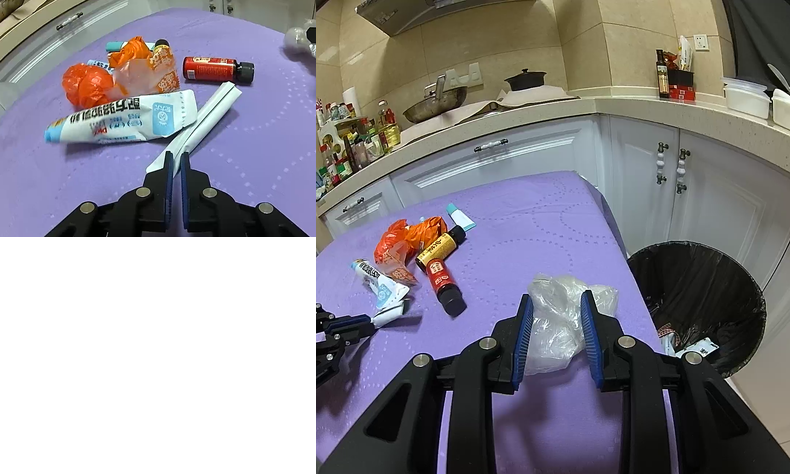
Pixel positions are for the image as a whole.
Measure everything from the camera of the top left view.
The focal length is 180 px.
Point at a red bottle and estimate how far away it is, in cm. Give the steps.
Pixel: (215, 68)
Edges: (217, 80), (219, 57)
Span in pixels = sqrt((219 - 217)^2 + (80 - 57)^2) = 23 px
Physical span: about 2.3 cm
Distance = focal length * physical span / span in pixels = 180 * 2.3 / 23 = 18.0 cm
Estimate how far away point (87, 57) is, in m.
0.283
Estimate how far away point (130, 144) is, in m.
0.150
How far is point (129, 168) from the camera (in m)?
0.135
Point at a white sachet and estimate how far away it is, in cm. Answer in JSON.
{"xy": [207, 119], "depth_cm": 13.7}
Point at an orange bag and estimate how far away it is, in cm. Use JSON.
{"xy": [87, 84], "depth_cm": 15.1}
